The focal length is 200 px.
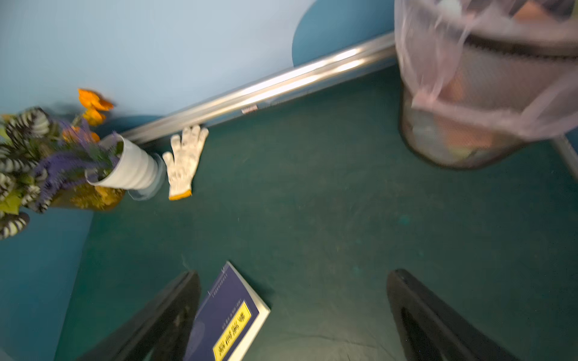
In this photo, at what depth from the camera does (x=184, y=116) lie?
0.544 metres

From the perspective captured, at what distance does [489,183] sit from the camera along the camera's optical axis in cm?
32.7

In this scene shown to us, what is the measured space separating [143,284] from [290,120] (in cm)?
52.7

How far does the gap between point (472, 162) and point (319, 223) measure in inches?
10.45

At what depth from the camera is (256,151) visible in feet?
1.670

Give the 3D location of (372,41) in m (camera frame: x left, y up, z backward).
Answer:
(-0.176, 0.257, -0.421)

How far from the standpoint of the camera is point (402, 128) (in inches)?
14.53

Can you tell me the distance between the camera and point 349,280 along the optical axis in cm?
35.1

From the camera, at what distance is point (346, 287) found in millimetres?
349

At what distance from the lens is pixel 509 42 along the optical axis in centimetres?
14.2

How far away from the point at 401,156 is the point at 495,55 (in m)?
0.249

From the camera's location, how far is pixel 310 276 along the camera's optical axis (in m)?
0.374

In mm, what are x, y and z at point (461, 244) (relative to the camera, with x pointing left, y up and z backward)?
(-270, -103, -315)

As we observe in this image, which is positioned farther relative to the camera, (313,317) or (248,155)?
(248,155)

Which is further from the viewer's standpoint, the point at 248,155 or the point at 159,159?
the point at 159,159

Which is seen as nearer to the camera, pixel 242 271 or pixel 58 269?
pixel 242 271

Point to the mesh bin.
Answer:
(443,149)

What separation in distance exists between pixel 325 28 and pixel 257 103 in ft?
0.747
